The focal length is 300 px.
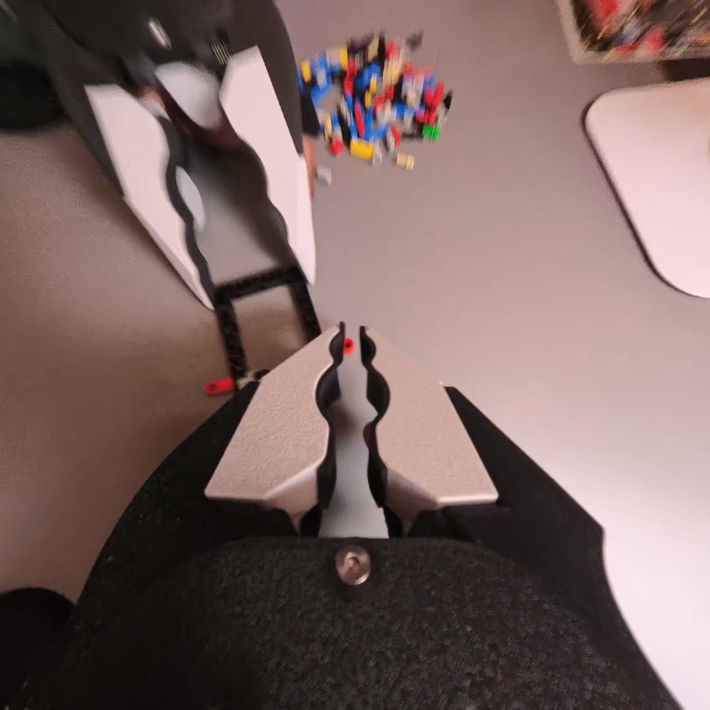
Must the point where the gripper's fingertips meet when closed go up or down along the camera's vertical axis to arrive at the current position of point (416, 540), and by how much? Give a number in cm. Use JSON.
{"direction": "down", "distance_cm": 4.7}

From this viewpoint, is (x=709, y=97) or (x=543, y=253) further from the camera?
(x=709, y=97)

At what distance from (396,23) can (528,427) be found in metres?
0.340

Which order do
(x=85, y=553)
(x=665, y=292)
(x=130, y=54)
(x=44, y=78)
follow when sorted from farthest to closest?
(x=44, y=78), (x=665, y=292), (x=85, y=553), (x=130, y=54)

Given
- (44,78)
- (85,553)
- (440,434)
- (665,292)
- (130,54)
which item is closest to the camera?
(440,434)

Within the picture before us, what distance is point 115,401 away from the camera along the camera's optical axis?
6.88 inches

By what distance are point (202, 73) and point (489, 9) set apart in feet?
0.895

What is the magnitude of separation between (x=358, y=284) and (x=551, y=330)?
0.121 metres

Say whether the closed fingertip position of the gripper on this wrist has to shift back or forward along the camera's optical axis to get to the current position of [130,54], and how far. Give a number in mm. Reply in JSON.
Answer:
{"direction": "back", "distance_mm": 29}

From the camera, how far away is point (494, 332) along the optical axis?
0.182m

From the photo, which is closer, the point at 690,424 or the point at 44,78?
the point at 690,424

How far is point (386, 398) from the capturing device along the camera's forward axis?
0.300 feet

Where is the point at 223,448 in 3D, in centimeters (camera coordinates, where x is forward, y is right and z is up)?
(7.4, -3.3, -2.3)

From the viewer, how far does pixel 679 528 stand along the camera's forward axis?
15.1 centimetres

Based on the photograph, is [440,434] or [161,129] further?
[161,129]

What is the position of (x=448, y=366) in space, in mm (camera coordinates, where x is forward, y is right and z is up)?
(177, 56, -7)

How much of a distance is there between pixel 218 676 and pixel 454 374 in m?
0.159

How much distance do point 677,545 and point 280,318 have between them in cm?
24.2

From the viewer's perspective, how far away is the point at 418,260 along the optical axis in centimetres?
19.6

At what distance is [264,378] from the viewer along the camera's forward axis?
0.319ft

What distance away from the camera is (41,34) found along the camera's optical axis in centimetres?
12.1

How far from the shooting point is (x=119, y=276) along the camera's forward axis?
196 millimetres

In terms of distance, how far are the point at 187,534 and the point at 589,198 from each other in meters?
0.282

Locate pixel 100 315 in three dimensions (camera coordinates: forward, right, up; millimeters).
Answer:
(189, -162, 25)

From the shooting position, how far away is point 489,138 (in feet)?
0.723

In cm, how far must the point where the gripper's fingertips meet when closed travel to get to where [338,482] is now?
8.4

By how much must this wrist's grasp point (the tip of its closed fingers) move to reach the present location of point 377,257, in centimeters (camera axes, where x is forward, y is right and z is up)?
(4.4, 1.5, 5.0)
